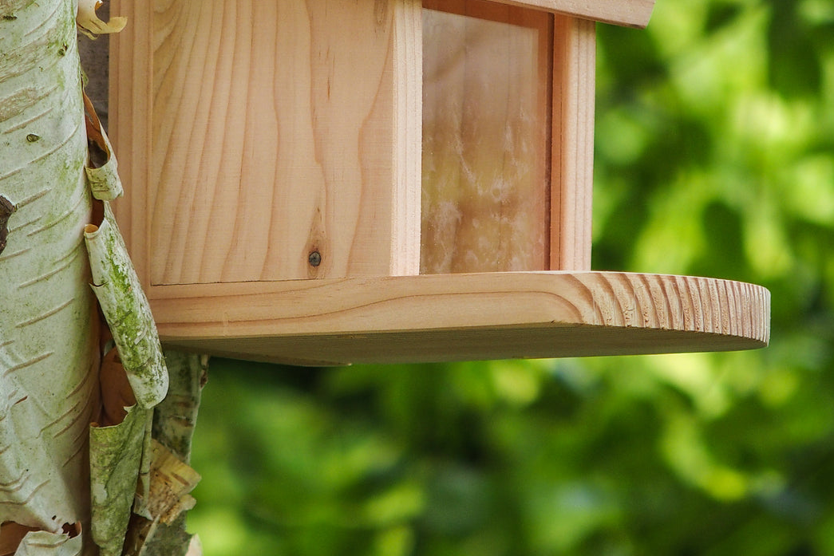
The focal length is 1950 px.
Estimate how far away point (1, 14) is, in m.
0.579
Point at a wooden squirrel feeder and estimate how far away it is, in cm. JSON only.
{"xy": [351, 87], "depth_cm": 69.3}
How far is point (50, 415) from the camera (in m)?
0.640
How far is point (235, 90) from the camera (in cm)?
71.7
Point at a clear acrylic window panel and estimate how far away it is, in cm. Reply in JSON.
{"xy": [485, 136], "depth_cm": 74.2}
